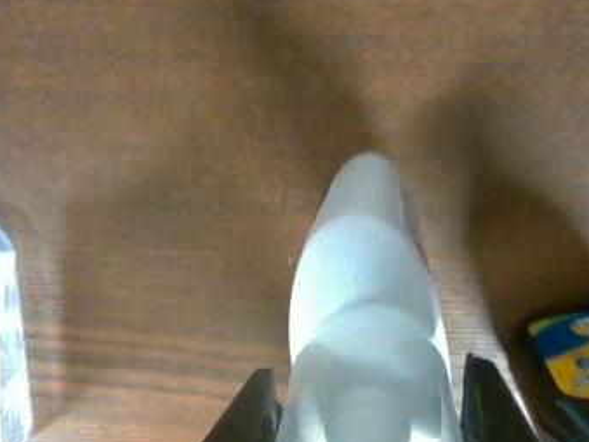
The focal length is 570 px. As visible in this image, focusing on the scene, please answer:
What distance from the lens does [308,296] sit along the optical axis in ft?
0.34

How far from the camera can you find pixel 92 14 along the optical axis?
220mm

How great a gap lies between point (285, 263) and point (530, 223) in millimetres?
100

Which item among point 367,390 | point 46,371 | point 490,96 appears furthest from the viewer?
point 46,371

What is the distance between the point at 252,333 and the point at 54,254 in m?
0.09

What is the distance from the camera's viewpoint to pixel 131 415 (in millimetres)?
267

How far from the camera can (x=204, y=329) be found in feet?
0.82

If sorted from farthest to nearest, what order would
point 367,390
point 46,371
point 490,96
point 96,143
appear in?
point 46,371, point 96,143, point 490,96, point 367,390

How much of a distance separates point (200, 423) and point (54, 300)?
0.277ft

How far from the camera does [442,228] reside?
222 millimetres

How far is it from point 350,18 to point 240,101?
0.05m

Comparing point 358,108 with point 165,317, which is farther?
point 165,317

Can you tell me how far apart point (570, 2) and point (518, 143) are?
5.4cm

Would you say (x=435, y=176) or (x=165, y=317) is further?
(x=165, y=317)

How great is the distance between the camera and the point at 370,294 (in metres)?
0.10

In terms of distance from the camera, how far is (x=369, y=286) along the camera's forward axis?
0.10 metres

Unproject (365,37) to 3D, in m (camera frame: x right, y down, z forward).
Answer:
(0.027, -0.069, 0.207)

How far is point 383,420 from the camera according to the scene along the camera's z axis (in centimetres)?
7.8

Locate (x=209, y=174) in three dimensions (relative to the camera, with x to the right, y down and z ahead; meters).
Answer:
(-0.034, -0.019, 0.230)

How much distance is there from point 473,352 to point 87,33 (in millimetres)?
202

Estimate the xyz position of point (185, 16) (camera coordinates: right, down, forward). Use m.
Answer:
(-0.041, -0.078, 0.215)

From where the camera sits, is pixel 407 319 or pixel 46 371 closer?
pixel 407 319

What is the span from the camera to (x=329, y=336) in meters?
0.09
